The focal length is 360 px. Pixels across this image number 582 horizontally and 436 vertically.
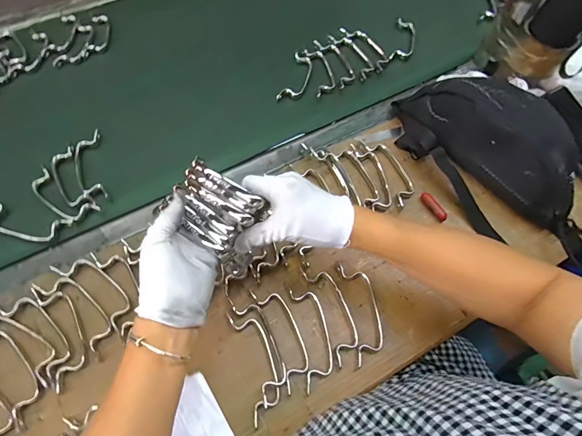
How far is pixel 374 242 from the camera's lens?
371 mm

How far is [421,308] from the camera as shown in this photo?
471mm

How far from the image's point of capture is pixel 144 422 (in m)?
0.269

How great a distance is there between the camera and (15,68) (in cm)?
57.7

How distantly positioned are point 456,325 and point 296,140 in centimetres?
34.4

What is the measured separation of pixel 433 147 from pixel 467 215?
0.111m

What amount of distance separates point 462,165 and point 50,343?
2.017 feet

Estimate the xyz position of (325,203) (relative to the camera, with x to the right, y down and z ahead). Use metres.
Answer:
(0.033, -0.015, 0.357)

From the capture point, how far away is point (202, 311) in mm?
325

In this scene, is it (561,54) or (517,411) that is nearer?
(517,411)

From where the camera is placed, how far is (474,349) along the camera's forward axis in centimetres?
53.0

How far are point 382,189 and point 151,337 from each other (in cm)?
38.1

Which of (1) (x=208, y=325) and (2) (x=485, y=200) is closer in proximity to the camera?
(1) (x=208, y=325)

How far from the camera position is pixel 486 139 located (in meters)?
0.532

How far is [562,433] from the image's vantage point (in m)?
0.228

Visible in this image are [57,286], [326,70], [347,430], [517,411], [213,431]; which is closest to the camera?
[517,411]

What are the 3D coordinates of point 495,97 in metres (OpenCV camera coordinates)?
(0.306, -0.182, 0.570)

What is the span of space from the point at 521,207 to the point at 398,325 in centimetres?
25.6

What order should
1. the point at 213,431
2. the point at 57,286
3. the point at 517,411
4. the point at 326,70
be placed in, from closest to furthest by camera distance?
the point at 517,411 < the point at 213,431 < the point at 57,286 < the point at 326,70

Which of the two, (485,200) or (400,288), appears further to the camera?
(485,200)

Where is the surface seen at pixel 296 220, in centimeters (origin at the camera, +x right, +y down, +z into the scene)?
(0.4, 0.2, 35.0)

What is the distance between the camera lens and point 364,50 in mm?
676

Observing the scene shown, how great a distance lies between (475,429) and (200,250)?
262 mm
